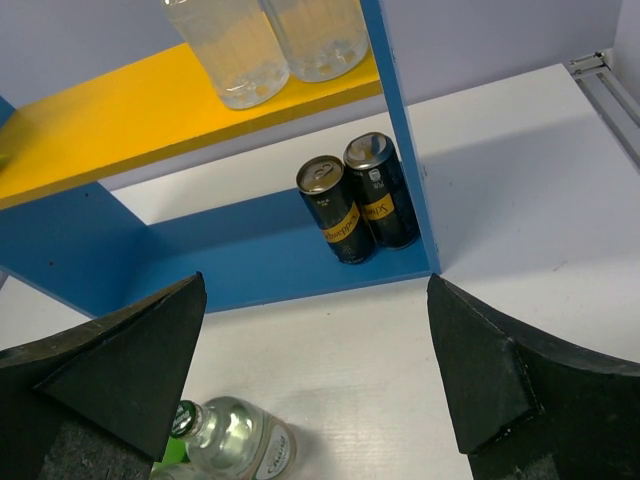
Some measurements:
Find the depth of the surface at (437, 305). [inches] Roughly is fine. 5
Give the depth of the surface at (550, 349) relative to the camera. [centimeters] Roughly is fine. 8
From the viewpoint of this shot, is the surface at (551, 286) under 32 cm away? nope
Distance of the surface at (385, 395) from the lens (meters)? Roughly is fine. 0.42
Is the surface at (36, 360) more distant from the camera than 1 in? yep
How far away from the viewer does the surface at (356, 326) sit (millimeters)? 474
